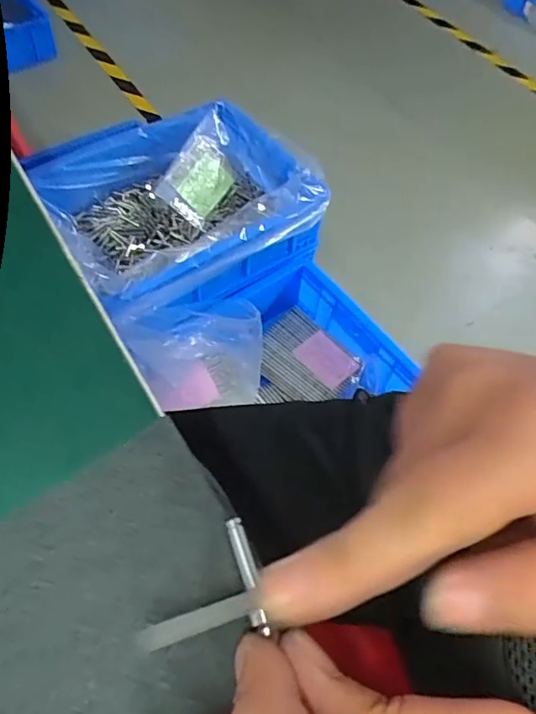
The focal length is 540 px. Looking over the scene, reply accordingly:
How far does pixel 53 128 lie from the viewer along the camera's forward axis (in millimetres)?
1427

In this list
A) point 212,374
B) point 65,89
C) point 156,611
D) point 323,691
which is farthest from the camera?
point 65,89

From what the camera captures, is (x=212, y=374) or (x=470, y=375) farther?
(x=212, y=374)

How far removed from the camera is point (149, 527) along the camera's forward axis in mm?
146

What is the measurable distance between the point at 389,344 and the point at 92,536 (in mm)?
703

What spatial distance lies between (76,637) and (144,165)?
33.75 inches

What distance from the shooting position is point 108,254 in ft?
2.711

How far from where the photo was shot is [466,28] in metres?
1.566

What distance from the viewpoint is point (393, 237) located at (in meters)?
1.853

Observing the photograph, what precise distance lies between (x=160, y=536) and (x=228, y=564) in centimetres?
2.0

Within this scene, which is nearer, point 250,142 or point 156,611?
point 156,611

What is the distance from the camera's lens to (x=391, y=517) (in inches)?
5.12

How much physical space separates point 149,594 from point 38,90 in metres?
1.533

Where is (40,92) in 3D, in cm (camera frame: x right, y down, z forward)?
(-57.9, -67.3, 136.6)

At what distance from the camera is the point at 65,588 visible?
13.7 centimetres

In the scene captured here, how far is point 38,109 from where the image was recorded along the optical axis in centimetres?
139.4

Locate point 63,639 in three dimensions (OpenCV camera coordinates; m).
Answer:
(-0.050, 0.069, 0.131)

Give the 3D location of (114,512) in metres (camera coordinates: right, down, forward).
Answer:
(-0.042, 0.043, 0.147)

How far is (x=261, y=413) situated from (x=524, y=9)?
5.567ft

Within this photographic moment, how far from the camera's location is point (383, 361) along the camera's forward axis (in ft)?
2.683

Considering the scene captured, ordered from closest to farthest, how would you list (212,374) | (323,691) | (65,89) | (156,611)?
1. (323,691)
2. (156,611)
3. (212,374)
4. (65,89)

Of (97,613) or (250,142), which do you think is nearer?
(97,613)

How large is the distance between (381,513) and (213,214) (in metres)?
0.790
